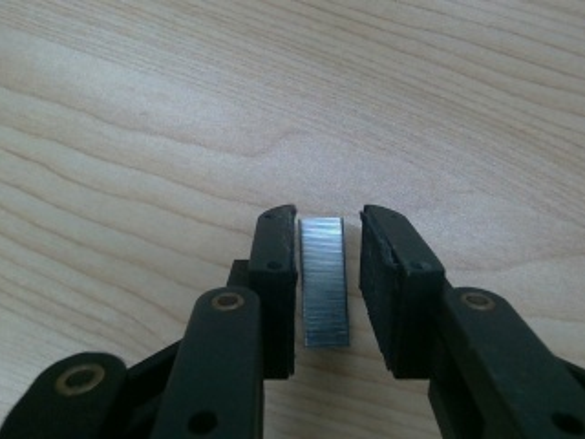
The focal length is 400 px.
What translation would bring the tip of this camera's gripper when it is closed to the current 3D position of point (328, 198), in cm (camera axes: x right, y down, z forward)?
(0.1, -1.3, 0.8)

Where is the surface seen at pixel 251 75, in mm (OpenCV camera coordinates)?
(-13, -46, 126)

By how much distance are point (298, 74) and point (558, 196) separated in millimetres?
88

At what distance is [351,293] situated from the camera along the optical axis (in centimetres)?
10.9

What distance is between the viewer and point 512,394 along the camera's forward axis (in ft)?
0.16

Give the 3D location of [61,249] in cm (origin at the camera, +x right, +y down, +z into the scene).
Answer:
(-7.1, 0.9, 12.2)

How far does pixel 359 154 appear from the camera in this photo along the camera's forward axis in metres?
0.12

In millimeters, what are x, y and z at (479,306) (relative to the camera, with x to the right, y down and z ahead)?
(32, 15, 67)

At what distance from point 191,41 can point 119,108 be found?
3.2 centimetres

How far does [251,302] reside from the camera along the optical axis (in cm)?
6.7

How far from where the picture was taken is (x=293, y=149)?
12.3 cm

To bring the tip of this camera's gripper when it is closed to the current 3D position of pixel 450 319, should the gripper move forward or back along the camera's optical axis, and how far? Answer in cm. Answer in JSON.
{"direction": "back", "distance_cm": 4.7}

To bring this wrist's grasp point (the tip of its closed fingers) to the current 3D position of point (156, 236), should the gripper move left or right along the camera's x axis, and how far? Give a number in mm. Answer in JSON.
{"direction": "left", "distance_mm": 52}

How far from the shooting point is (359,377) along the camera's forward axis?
11.4cm

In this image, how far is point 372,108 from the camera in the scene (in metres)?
0.12

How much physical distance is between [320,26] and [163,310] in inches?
3.99

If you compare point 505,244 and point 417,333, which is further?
point 505,244

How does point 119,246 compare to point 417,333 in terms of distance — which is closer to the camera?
point 417,333

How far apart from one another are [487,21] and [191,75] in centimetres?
9.6

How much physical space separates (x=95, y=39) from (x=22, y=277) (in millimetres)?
79

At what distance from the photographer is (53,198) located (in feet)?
0.41

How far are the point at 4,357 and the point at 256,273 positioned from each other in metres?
0.10

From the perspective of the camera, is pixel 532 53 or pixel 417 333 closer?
pixel 417 333

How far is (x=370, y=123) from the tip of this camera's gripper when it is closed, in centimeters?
4.0

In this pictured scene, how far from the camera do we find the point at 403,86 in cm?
12.4
